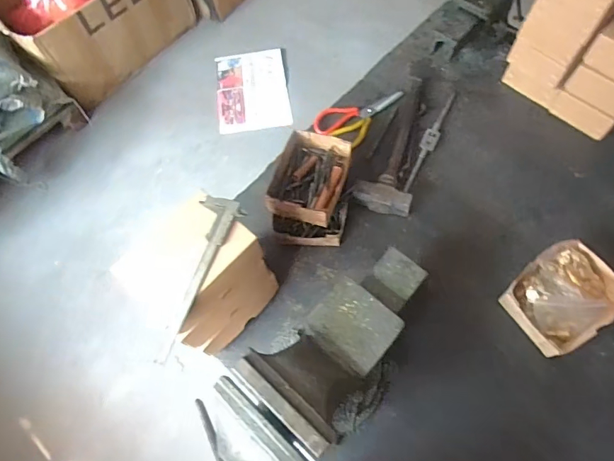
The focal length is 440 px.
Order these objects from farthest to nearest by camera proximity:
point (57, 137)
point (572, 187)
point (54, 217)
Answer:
point (57, 137)
point (54, 217)
point (572, 187)

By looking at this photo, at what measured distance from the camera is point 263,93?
1815 millimetres

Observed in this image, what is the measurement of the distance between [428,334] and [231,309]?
344 millimetres

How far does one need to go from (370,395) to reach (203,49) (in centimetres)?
170.6

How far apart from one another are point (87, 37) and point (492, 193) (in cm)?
155.4

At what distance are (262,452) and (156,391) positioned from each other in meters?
0.940

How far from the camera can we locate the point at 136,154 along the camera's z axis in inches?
68.19

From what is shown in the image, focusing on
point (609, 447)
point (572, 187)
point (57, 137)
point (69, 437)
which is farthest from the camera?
point (57, 137)

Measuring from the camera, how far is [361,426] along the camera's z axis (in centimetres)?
71.2

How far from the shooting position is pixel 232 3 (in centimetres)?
196.3

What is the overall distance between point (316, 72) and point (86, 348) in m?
1.310

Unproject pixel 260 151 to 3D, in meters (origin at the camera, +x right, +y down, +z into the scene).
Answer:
(-0.179, -0.309, 1.725)

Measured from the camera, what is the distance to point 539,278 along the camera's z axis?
74.6 centimetres

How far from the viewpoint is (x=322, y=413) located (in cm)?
54.5

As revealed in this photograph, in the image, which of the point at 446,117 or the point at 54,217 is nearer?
the point at 446,117

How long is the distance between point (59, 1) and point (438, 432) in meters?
1.804

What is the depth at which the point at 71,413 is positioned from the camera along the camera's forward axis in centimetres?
135.4

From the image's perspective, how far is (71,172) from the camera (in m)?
1.706

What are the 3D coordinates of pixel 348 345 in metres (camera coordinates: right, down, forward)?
(0.057, 0.157, 0.612)

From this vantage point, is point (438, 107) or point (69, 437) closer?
point (438, 107)

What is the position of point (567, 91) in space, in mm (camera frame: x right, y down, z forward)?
(528, -281, 871)

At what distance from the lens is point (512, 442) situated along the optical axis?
71.1cm

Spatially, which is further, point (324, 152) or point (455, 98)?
point (455, 98)
